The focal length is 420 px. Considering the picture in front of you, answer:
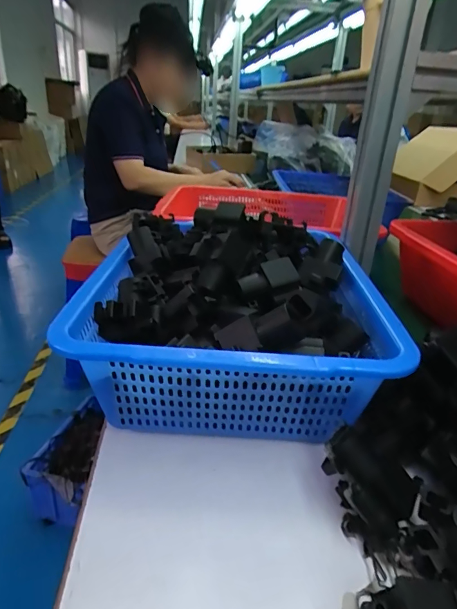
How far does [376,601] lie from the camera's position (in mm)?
242

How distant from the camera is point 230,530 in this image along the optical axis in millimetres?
320

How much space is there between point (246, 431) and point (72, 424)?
3.252 feet

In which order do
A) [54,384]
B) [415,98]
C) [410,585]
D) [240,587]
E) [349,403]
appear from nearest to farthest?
[410,585], [240,587], [349,403], [415,98], [54,384]

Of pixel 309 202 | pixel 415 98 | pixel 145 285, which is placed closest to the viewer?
pixel 145 285

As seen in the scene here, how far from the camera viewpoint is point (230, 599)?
0.276m

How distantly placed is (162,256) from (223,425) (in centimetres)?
21.4

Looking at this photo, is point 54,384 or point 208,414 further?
point 54,384

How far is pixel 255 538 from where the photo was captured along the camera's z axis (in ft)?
1.033

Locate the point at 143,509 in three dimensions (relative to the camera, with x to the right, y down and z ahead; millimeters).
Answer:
(-68, 164, 337)

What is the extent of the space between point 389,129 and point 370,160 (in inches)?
1.63

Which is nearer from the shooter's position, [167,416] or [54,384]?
[167,416]

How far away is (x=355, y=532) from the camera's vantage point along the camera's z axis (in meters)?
0.319

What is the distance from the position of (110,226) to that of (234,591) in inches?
55.58

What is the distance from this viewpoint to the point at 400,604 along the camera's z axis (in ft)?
0.773

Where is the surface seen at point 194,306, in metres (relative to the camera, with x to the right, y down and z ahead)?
(-0.033, 0.002, 0.406)

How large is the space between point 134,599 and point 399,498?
0.203 meters

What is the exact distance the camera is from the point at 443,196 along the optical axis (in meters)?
1.479

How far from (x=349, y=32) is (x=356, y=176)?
1.923 meters

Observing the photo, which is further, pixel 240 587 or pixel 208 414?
pixel 208 414

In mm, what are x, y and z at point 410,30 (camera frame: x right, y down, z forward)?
(209, -314, 482)

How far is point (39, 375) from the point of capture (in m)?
1.680

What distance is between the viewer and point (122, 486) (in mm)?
355
